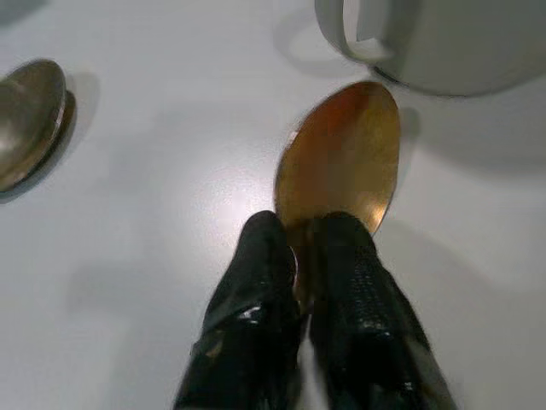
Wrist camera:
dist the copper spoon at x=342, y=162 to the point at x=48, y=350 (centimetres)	11.1
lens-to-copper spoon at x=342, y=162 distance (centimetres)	11.5
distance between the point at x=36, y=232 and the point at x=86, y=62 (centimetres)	9.1
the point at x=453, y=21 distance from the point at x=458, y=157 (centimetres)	4.8
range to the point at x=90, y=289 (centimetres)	11.5
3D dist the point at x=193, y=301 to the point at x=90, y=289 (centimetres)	3.6
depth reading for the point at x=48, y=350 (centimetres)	10.7
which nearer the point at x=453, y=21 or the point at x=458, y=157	point at x=453, y=21
